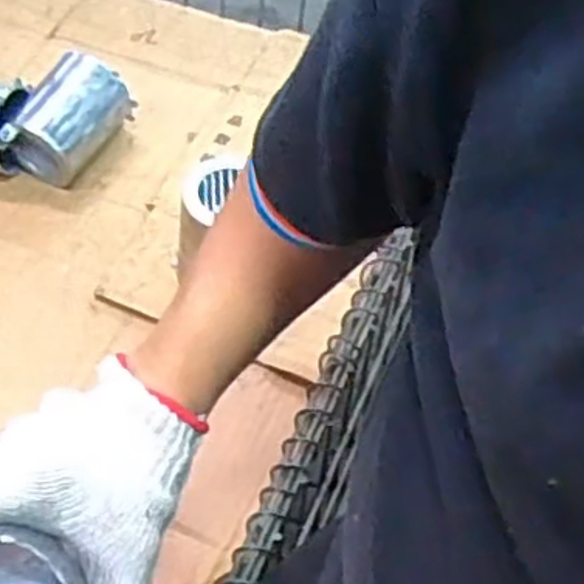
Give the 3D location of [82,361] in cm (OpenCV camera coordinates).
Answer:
(-19.2, 6.4, 81.4)

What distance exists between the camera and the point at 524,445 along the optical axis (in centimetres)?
25.5

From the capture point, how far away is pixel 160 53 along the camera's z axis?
1082 millimetres

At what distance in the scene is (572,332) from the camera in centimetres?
23.9

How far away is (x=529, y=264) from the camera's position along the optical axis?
25.3 cm

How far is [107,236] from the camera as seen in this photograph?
2.948 feet

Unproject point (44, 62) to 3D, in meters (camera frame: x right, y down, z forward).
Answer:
(-0.292, -0.270, 1.045)

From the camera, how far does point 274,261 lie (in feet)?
1.545

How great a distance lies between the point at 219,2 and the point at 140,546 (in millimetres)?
1565

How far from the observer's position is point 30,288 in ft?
2.768

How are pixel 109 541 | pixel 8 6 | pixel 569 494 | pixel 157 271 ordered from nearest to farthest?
1. pixel 569 494
2. pixel 109 541
3. pixel 157 271
4. pixel 8 6

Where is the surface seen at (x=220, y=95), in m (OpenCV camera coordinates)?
(-0.082, -0.225, 1.034)

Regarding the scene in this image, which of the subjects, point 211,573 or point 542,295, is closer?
point 542,295

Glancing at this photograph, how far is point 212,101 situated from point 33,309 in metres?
0.341

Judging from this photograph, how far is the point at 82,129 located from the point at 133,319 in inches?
8.39

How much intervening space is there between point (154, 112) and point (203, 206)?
0.894 ft

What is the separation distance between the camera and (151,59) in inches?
42.20

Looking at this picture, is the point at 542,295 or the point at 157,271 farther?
the point at 157,271

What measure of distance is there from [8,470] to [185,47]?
0.755 meters

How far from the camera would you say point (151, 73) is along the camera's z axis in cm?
105.2

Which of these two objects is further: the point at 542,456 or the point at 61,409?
the point at 61,409

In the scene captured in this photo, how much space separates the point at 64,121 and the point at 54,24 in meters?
0.284

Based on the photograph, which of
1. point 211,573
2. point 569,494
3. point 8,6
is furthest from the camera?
point 8,6
